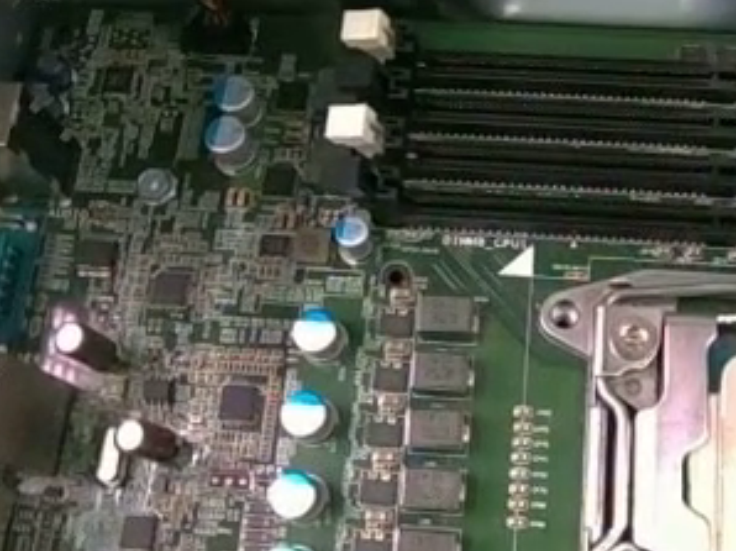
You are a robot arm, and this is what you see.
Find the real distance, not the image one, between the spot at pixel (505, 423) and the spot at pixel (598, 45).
The distance is about 79 mm.
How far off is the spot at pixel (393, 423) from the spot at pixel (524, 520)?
Roughly 29 mm in a straight line.
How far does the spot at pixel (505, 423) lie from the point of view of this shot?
That's 175 mm.
